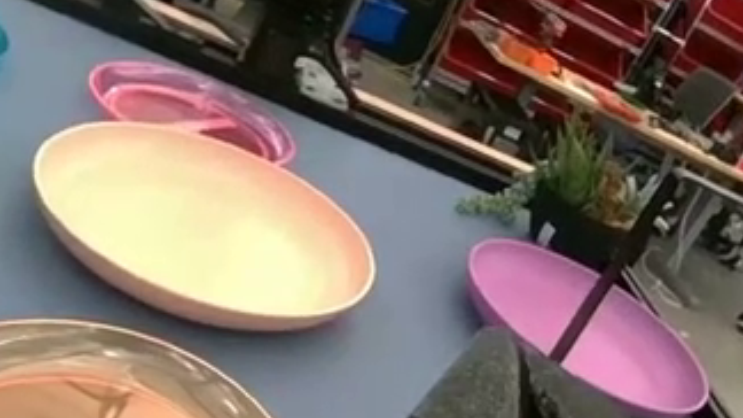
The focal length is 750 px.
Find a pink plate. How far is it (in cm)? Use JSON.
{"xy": [145, 93], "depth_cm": 57.6}
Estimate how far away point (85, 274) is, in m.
0.362
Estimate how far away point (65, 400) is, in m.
0.287
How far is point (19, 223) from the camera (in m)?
0.371
